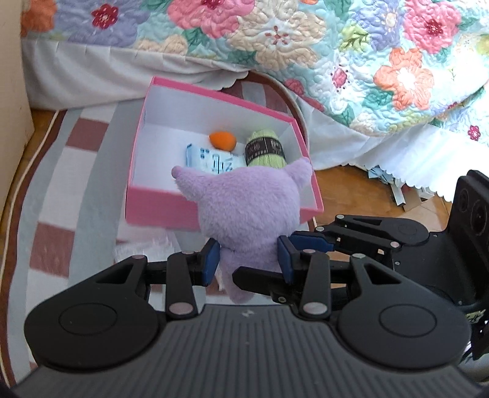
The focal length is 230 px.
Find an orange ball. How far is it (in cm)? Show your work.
Location: (223, 140)
Edges: (209, 137), (236, 143)
Apparent size = sqrt((236 - 209)^2 + (143 - 137)^2) = 28 px
Physical size ≈ 5.4 cm
Depth = focal length * physical size / apparent size = 230 * 5.4 / 28 = 44.4 cm
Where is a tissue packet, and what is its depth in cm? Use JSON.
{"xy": [209, 160], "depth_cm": 39.1}
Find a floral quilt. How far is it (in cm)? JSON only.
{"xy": [384, 66], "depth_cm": 35.2}
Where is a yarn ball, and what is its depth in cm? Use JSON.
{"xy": [274, 160], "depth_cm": 39.7}
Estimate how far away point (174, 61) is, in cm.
37.0
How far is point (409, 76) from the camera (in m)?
0.362
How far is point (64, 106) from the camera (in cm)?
29.9
